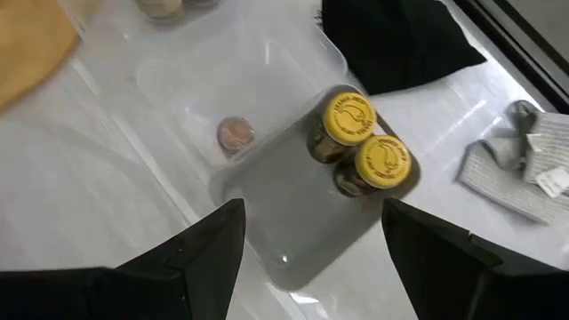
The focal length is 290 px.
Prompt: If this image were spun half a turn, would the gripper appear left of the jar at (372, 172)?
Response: no

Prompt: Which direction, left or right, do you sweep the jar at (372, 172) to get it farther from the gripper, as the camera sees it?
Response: right

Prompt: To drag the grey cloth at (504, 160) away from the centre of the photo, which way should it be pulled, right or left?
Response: right

